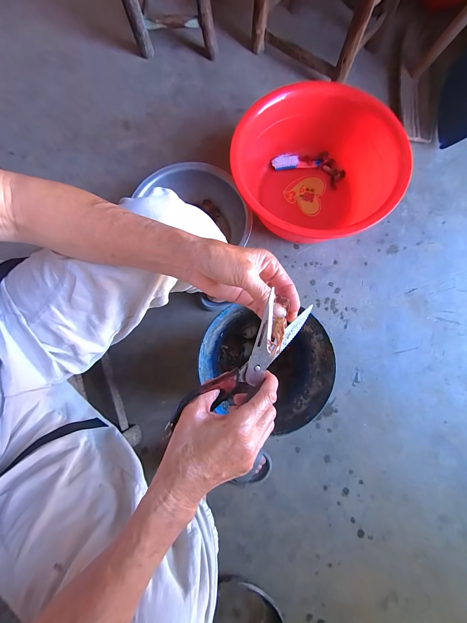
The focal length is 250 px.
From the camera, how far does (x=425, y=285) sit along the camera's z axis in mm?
736

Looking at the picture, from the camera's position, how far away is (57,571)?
26.9cm

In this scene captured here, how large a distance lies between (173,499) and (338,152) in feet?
3.091

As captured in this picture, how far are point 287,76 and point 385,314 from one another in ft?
2.876

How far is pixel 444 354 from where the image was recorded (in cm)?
69.9

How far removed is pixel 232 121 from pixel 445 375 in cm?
102.9

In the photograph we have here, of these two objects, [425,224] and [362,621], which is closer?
[362,621]

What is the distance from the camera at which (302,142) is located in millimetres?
779

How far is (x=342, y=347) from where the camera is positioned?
2.381ft

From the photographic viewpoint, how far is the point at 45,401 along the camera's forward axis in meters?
0.425

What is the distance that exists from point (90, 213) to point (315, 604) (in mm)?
952

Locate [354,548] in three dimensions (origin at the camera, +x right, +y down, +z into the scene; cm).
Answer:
(30.7, 59.7, 63.0)

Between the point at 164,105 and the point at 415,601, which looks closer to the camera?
the point at 415,601

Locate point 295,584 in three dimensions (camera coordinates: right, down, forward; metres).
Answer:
(0.154, 0.667, 0.617)

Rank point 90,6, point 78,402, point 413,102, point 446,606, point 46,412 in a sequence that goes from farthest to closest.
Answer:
point 90,6 → point 413,102 → point 446,606 → point 78,402 → point 46,412

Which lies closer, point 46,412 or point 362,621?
point 46,412

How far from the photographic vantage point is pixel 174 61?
88.4 centimetres

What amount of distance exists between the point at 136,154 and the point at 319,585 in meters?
1.320

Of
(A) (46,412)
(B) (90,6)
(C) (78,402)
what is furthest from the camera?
(B) (90,6)

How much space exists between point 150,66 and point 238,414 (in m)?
1.183

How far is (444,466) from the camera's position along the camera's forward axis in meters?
0.646

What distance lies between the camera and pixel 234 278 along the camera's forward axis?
25.6cm

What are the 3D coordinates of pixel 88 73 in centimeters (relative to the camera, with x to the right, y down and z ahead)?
(-50.4, -83.2, 89.3)
